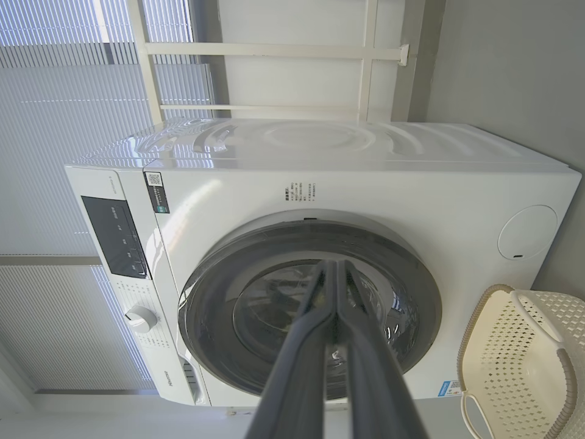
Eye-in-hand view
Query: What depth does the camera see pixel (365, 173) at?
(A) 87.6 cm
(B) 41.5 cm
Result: B
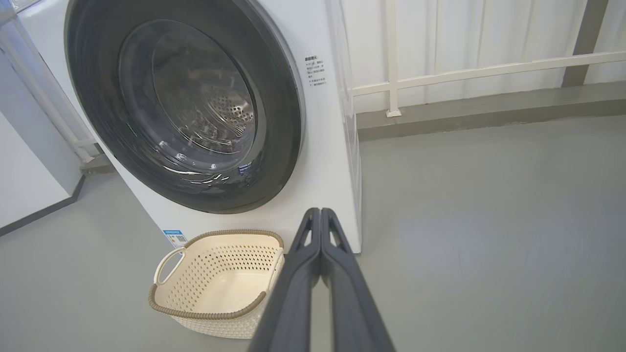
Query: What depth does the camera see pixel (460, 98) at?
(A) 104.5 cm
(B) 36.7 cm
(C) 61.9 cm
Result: A
